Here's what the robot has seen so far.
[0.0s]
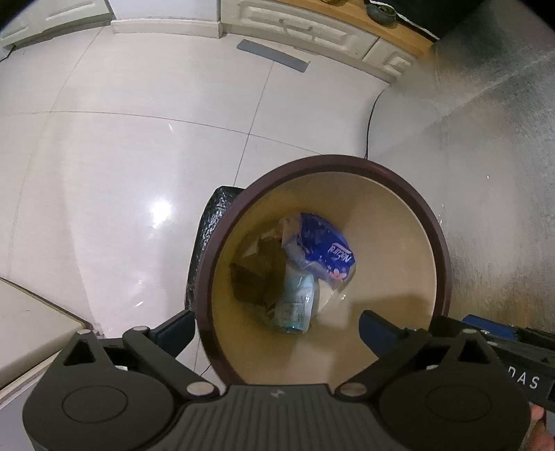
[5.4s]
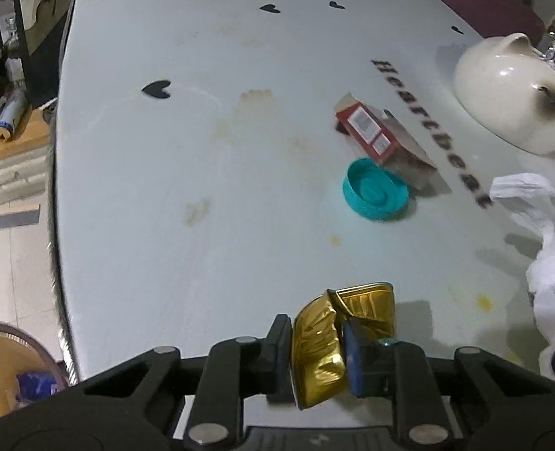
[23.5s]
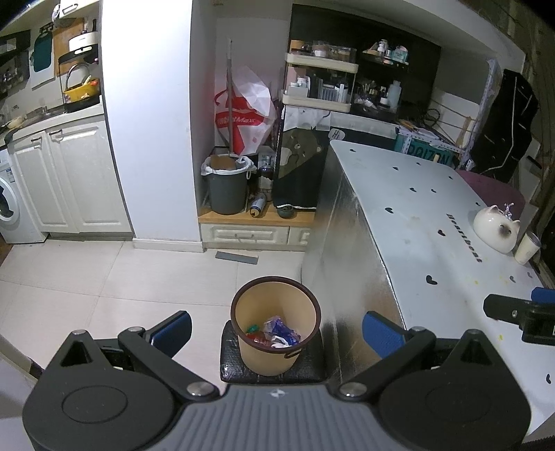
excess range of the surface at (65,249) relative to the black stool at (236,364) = 55.4 centimetres
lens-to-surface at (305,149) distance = 121.8 centimetres
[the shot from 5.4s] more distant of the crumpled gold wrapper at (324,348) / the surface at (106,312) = the surface at (106,312)
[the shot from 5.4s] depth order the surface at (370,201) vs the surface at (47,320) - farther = the surface at (47,320)
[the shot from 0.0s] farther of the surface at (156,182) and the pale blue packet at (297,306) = the surface at (156,182)
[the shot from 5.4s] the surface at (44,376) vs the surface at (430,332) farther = the surface at (44,376)
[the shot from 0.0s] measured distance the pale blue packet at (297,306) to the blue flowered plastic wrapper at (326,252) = 10.0 centimetres
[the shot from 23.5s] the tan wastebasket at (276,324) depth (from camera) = 81.0 centimetres
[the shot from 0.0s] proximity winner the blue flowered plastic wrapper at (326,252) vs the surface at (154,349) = the surface at (154,349)
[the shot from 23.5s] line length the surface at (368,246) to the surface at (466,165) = 110.0 centimetres
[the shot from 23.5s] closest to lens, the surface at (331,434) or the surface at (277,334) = the surface at (331,434)
